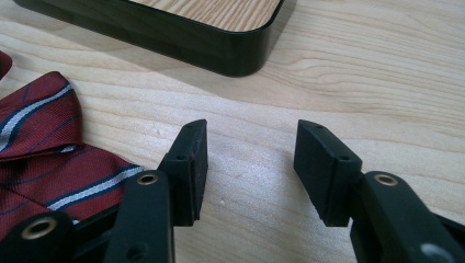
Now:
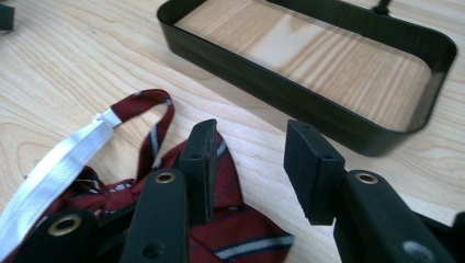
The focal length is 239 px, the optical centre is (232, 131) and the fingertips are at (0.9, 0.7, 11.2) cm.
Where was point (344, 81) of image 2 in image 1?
[209, 8]
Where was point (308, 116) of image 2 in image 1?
[173, 49]
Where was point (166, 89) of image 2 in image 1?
[7, 45]
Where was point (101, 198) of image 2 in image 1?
out of view
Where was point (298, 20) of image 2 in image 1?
out of view
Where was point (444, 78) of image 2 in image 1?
out of view
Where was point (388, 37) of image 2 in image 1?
out of view
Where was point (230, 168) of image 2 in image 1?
[68, 109]
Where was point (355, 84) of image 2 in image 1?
[220, 9]
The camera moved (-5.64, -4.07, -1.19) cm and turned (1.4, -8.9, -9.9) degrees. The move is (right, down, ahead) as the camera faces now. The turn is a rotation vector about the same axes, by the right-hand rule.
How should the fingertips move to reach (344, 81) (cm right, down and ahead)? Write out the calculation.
Match in image 1: (209, 8)
Lens distortion: small
With the camera's turn undone = (209, 8) rotated by (-1.4, 8.9, 9.9) degrees = (267, 16)
Disparity in x = 267 - 344 = -77 px
Pixels from centre = 267 - 232 = 35 px
Depth = (focal length × move right - pixels from centre × move ahead) / disparity = (239 × (-5.64) - 35 × (-1.19)) / (-77) = (-1347.96 - (-41.65)) / (-77) = -1306.31 / (-77) = 17.0 cm
Right of the camera = (x - centre x) × depth / focal length = (344 - 232) × 17.0 / 239 = 8.0 cm
Down from the camera = (y - centre y) × depth / focal length = (81 - 131) × 17.0 / 239 = -3.6 cm
From the fingertips = (right, down, depth) - fingertips = (8.0, -3.6, 17.0) - (0.9, 0.7, 11.2) = (7.1, -4.3, 5.8) cm
Between the fingers? no
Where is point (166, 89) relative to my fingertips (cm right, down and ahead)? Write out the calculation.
Match in image 1: (7, 45)
Lens distortion: small
With the camera's turn undone = (7, 45) rotated by (-1.4, 8.9, 9.9) degrees = (85, 31)
Disparity in x = 85 - 166 = -81 px
Pixels from centre = 85 - 232 = -147 px
Depth = (focal length × move right - pixels from centre × move ahead) / disparity = (239 × (-5.64) - (-147) × (-1.19)) / (-81) = (-1347.96 - 174.93) / (-81) = -1522.89 / (-81) = 18.8 cm
Right of the camera = (x - centre x) × depth / focal length = (166 - 232) × 18.8 / 239 = -5.2 cm
Down from the camera = (y - centre y) × depth / focal length = (89 - 131) × 18.8 / 239 = -3.3 cm
From the fingertips = (right, down, depth) - fingertips = (-5.2, -3.3, 18.8) - (0.9, 0.7, 11.2) = (-6.1, -4.0, 7.6) cm
Between the fingers? no
